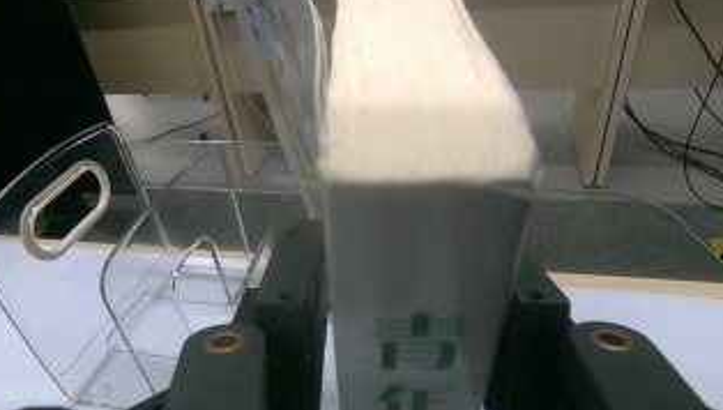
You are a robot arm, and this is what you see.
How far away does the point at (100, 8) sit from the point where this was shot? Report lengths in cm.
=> Maybe 158.1 cm.
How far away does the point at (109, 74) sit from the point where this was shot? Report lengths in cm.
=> Maybe 173.0 cm.
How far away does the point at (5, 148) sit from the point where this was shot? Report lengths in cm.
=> Maybe 144.2 cm.
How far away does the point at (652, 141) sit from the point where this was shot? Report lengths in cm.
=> Maybe 179.8 cm.
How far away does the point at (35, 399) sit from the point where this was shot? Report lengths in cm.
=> Maybe 33.4 cm.
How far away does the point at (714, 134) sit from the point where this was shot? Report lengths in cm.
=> Maybe 179.0 cm.
